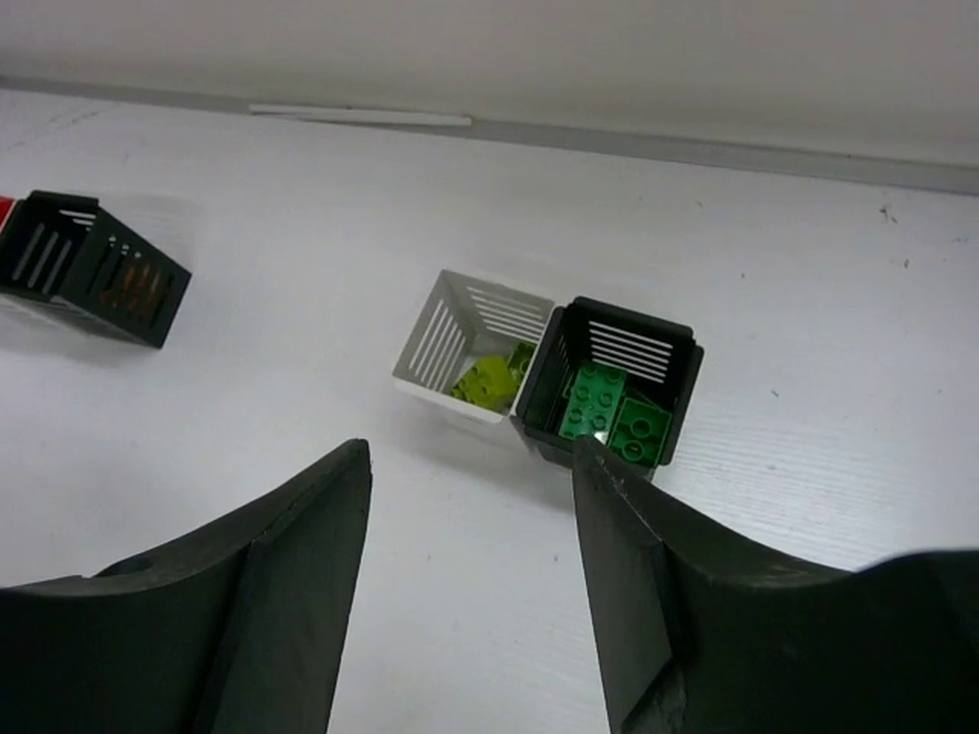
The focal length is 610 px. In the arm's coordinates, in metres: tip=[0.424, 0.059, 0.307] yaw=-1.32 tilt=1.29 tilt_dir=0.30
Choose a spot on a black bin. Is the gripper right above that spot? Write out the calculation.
Black bin: at (658, 352)
Where the gripper would land: (561, 564)
Error right in the image ≈ 0.070 m
Error up in the image ≈ 0.110 m
Image right, in the arm's axes = (cos(yaw), sin(yaw)) = (cos(-1.32), sin(-1.32)) = (0.248, -0.969)
Image up, in the arm's axes = (-sin(yaw), cos(yaw)) = (0.969, 0.248)
Move = error right × image right + error up × image up = 0.070 × (0.248, -0.969) + 0.110 × (0.969, 0.248) = (0.124, -0.041) m
Target = tip + move = (0.424, 0.059) + (0.124, -0.041) = (0.548, 0.018) m
Distance to move = √(0.124² + (-0.041)²) = 0.131 m
Lined up (within 0.02 m)? 0.131 ≥ 0.02, so no
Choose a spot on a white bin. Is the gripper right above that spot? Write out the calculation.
White bin: at (474, 317)
Where the gripper would land: (561, 564)
Error right in the image ≈ -0.048 m
Error up in the image ≈ 0.164 m
Image right, in the arm's axes = (cos(yaw), sin(yaw)) = (cos(-1.32), sin(-1.32)) = (0.248, -0.969)
Image up, in the arm's axes = (-sin(yaw), cos(yaw)) = (0.969, 0.248)
Move = error right × image right + error up × image up = -0.048 × (0.248, -0.969) + 0.164 × (0.969, 0.248) = (0.147, 0.087) m
Target = tip + move = (0.424, 0.059) + (0.147, 0.087) = (0.571, 0.146) m
Distance to move = √(0.147² + 0.087²) = 0.171 m
Lined up (within 0.02 m)? 0.171 ≥ 0.02, so no
